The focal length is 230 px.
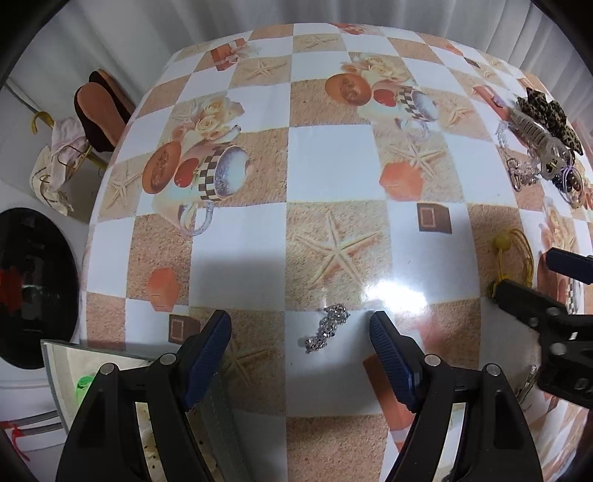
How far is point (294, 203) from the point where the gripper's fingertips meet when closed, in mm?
67

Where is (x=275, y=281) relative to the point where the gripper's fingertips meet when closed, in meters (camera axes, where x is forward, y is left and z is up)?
(0.001, 0.013, 0.018)

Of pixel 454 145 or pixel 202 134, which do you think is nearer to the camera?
pixel 454 145

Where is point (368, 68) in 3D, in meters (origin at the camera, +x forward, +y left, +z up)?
(0.170, -0.072, 0.190)

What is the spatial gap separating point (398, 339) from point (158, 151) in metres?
0.232

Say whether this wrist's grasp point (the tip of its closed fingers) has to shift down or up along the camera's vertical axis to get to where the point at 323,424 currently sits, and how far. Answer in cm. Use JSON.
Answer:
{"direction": "down", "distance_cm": 6.9}

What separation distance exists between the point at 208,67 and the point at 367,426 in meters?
0.382

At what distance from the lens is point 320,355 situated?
12.0 centimetres

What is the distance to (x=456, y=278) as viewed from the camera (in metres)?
0.120

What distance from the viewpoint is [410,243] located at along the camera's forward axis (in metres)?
0.128

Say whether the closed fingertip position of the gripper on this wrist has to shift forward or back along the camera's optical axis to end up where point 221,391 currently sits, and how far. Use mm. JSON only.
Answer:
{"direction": "back", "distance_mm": 18}

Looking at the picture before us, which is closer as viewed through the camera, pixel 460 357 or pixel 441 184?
pixel 460 357

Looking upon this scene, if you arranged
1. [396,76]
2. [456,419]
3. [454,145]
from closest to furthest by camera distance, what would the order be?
1. [456,419]
2. [454,145]
3. [396,76]

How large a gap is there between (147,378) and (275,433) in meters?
0.094

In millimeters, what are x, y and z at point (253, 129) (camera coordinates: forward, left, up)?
(160, 36, 98)

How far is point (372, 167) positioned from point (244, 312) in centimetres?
12.5

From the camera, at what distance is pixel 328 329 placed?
123 millimetres

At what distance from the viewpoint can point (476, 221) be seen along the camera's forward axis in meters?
0.126

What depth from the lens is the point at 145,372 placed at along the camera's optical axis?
6.2 centimetres

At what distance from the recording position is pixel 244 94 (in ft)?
0.568

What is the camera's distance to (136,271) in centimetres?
14.2

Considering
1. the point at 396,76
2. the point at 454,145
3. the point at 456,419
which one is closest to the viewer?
the point at 456,419

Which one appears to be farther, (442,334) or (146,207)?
(146,207)

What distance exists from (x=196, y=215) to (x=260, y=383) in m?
0.118

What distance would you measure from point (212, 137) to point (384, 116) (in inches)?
5.57

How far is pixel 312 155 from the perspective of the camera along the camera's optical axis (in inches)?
5.86

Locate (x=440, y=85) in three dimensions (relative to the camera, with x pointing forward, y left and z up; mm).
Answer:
(159, -152, 180)
